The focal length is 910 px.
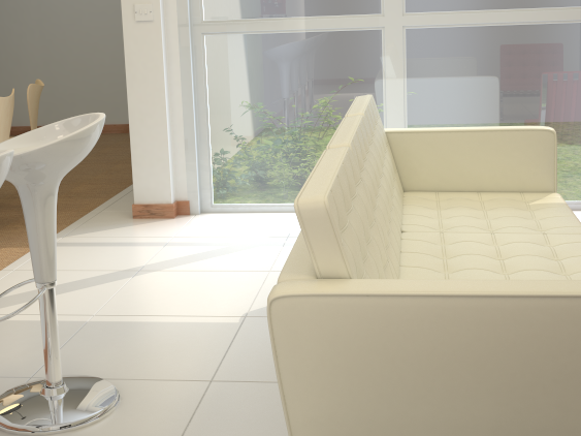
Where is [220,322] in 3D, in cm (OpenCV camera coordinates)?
(-31, 45, 403)

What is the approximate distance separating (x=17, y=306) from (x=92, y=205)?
2.26 m

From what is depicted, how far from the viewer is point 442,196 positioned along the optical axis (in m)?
4.30

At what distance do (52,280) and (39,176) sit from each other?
0.39 meters

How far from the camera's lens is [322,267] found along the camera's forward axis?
6.84 feet

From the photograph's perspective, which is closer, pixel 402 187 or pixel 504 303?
pixel 504 303

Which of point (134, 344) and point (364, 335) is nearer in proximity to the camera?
point (364, 335)

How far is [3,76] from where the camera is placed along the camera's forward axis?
1034 cm

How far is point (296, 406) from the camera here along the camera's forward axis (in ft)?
6.74

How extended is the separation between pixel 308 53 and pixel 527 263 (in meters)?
2.99

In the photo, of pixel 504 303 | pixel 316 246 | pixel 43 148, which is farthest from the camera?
pixel 43 148

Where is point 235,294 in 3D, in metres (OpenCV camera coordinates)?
(-0.26, 0.36, 4.40)

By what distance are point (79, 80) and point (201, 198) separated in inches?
185

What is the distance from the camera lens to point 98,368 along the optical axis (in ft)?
11.7

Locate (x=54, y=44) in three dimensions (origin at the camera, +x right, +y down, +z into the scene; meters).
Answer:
(-2.67, -1.95, 10.18)

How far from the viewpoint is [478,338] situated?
1960 mm

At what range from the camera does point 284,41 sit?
5821 mm

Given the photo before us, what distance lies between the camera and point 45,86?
10.3 metres

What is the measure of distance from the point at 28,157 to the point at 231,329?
55.3 inches

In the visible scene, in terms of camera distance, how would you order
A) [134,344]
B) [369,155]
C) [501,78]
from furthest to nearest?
[501,78] → [134,344] → [369,155]

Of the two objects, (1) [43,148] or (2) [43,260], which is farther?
(2) [43,260]

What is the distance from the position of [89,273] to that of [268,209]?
158cm

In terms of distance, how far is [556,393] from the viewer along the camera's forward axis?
196 cm
